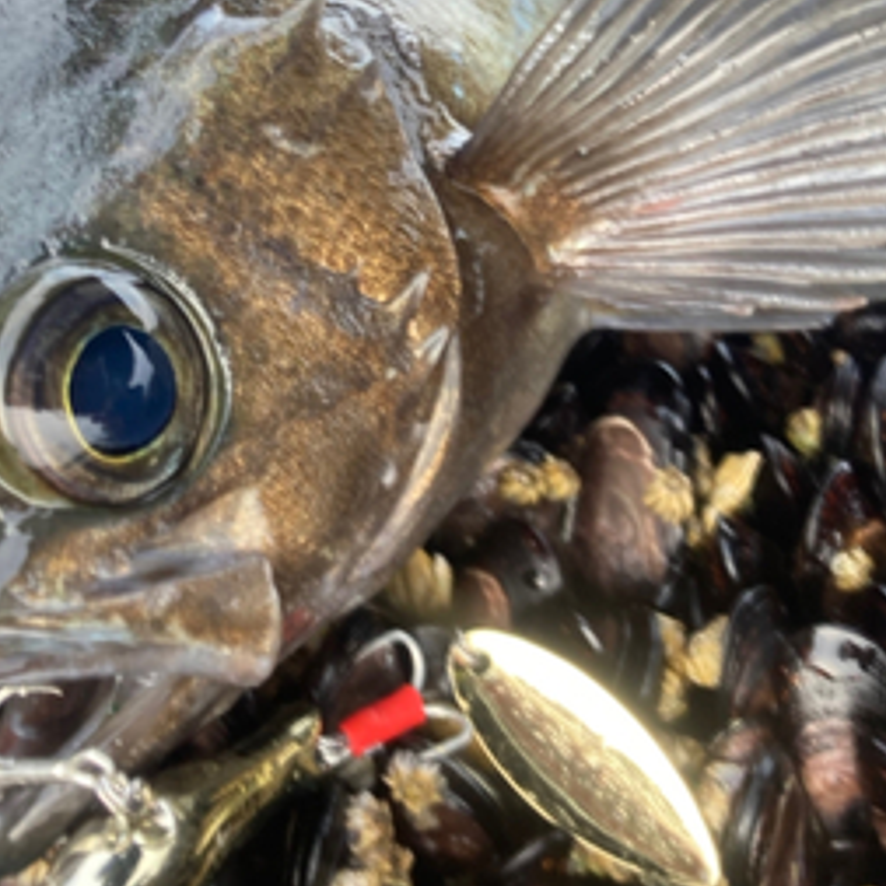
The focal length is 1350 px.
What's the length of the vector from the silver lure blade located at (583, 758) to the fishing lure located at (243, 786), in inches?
1.2 in
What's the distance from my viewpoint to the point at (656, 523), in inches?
5.6 in
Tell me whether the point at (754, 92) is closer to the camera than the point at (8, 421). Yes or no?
No
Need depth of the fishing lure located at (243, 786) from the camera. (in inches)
4.6 in
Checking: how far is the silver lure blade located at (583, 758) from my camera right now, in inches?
4.7 in
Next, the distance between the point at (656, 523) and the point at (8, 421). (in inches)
3.0 in
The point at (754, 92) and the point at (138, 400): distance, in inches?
2.7 in
